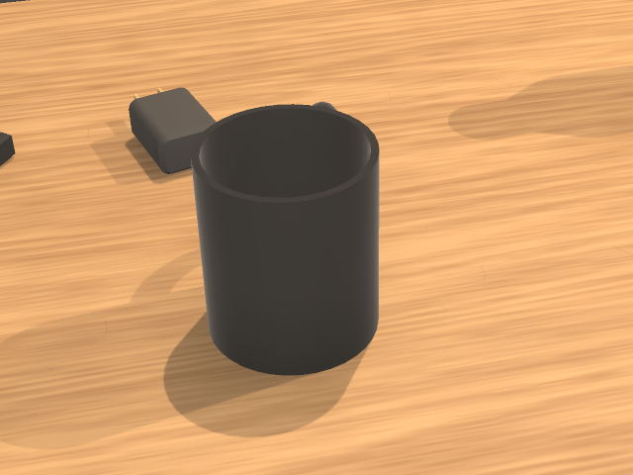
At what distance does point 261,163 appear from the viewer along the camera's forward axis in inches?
17.83

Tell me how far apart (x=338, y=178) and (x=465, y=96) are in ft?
0.572

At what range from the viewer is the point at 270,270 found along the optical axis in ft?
1.332

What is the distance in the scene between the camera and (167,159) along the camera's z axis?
0.543 m

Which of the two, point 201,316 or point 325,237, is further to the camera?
point 201,316

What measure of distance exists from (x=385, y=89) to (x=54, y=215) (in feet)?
0.620

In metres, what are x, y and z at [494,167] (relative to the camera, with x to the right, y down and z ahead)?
(0.083, -0.033, 0.547)

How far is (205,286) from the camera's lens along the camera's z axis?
439 millimetres

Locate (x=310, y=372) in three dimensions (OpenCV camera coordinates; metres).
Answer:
(-0.002, 0.050, 0.434)

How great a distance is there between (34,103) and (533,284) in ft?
0.937

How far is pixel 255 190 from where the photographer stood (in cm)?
45.9

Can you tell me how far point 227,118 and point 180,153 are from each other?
0.113 m

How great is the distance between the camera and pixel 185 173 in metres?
0.550

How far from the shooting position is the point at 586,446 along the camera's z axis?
0.400m

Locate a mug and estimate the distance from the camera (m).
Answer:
[289, 249], 0.400 m

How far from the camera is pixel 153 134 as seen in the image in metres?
0.543

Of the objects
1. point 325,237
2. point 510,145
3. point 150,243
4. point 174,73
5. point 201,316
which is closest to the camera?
point 325,237

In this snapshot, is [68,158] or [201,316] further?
[68,158]
